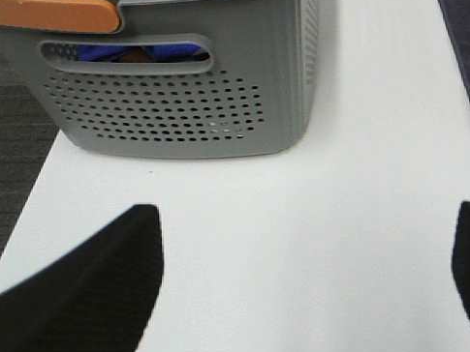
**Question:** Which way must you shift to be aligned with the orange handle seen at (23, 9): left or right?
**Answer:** left

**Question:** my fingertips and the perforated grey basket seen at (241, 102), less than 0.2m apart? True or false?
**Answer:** False

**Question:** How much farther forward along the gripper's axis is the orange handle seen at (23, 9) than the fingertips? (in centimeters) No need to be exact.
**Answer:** 20

